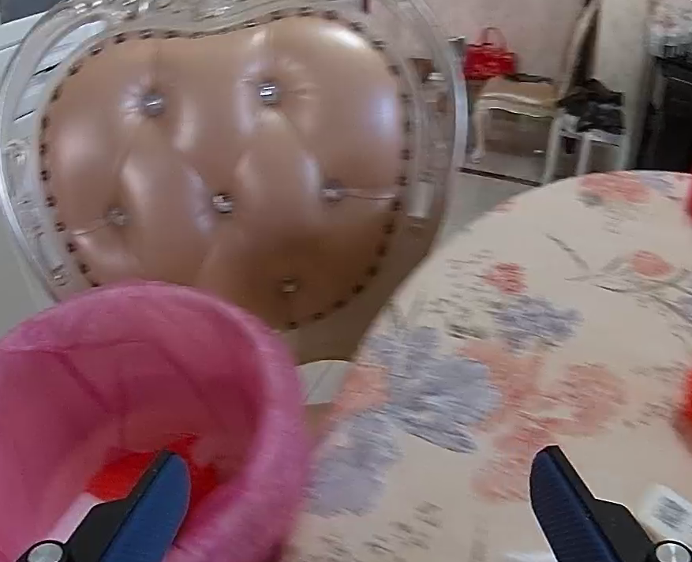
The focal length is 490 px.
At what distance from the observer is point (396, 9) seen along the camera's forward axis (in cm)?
47.7

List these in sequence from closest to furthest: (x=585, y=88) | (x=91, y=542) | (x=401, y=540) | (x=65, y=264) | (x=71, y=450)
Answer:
(x=91, y=542) < (x=401, y=540) < (x=71, y=450) < (x=65, y=264) < (x=585, y=88)

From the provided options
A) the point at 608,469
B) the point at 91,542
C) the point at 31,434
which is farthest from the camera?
the point at 31,434

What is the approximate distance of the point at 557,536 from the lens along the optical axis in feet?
0.28

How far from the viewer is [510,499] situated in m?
0.23

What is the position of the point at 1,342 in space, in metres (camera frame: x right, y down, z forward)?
(-0.249, 0.037, 0.284)

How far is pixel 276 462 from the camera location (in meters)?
0.21

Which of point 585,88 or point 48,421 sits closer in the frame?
point 48,421

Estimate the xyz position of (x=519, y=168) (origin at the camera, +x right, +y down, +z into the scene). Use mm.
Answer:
(1044, -700, 2777)

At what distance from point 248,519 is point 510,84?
2969 millimetres

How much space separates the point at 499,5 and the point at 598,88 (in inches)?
68.57

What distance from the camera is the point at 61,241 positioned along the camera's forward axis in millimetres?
502

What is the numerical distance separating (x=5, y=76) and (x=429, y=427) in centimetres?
55.1

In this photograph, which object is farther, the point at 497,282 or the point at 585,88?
the point at 585,88

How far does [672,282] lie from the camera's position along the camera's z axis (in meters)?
0.40

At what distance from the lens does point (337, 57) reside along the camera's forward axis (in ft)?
1.58

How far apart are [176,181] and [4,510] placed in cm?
35.7

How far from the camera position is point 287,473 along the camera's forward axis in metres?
0.21

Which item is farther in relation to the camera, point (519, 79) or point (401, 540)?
point (519, 79)

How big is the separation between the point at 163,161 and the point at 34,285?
1081 millimetres

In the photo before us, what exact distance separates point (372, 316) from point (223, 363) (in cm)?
31.6

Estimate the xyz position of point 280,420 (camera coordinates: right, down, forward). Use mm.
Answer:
(-32, 67, 228)

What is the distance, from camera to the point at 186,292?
32.3 centimetres
